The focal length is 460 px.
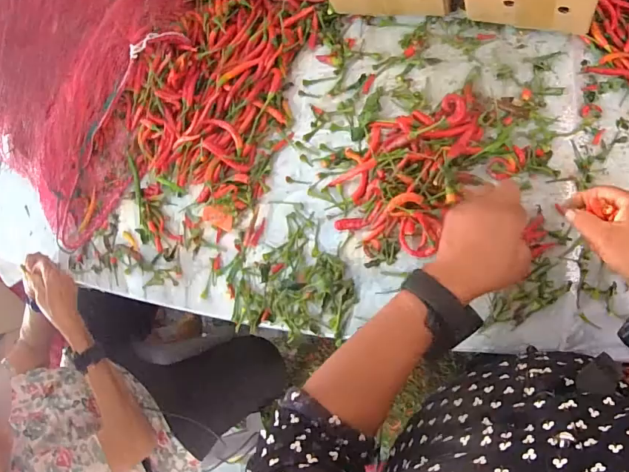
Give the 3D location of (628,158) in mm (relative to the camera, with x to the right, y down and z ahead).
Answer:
(345, -88, 416)

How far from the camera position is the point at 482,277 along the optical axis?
386 mm

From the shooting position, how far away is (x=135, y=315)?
3.532 ft

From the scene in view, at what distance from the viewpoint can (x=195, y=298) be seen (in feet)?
1.966

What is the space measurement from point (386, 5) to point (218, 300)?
1.385 ft

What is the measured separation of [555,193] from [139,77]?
23.62 inches

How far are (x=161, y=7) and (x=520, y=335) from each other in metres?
0.664

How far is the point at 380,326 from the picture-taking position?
1.206 ft

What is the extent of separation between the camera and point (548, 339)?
43.3 cm

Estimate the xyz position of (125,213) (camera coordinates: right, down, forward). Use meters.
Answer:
(-0.297, -0.029, 0.659)

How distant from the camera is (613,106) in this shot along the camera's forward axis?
0.427 metres

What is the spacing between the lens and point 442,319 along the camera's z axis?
1.213 ft

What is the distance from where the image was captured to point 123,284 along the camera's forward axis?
2.144 feet

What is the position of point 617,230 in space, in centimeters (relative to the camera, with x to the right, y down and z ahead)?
(24.8, -0.2, 31.7)

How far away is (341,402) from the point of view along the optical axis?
0.336 m
